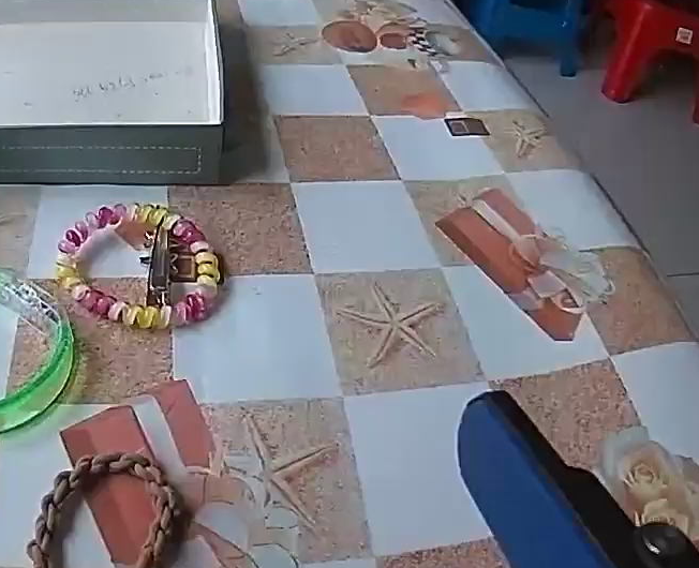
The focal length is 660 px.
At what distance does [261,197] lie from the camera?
12.97 inches

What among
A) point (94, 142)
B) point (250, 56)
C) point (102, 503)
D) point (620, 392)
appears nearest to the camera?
point (102, 503)

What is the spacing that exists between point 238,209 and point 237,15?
0.789 ft

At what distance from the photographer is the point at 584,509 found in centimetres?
8.2

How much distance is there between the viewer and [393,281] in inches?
11.92

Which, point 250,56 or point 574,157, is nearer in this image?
point 574,157

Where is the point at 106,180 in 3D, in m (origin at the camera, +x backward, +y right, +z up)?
(-0.312, -0.121, 0.052)

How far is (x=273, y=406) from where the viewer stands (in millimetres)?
245

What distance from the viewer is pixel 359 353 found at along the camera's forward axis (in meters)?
0.270

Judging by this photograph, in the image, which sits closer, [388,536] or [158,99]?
[388,536]

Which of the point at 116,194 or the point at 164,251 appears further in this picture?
the point at 116,194

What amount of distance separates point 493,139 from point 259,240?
0.175m

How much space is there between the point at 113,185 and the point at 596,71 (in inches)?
76.60

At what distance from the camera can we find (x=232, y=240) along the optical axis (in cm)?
30.4

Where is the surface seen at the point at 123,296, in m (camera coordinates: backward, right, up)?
(-0.268, -0.095, -0.006)

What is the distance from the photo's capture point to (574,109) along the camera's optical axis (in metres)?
1.701

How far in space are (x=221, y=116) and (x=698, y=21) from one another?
1.811 meters

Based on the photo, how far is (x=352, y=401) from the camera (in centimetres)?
25.3

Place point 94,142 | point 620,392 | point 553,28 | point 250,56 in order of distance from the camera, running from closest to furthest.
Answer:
point 620,392, point 94,142, point 250,56, point 553,28

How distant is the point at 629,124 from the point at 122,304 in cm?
176.5

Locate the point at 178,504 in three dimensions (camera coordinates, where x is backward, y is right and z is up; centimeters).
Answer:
(-20.8, -5.4, -7.5)

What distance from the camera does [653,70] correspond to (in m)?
2.014

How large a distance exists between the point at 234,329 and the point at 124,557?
0.106m
